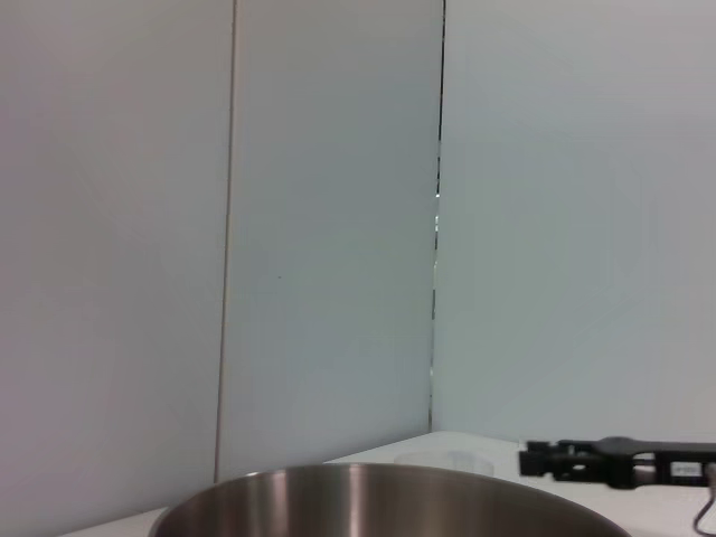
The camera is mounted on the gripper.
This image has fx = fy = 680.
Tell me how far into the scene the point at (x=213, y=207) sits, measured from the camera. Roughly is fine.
25in

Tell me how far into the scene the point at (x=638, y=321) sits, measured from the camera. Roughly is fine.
32in

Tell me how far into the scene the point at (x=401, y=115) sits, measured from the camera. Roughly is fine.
35in

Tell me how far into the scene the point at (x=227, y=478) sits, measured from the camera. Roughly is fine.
26in

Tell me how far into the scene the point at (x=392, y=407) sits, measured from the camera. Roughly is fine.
35in

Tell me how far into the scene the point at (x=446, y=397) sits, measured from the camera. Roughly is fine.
37in

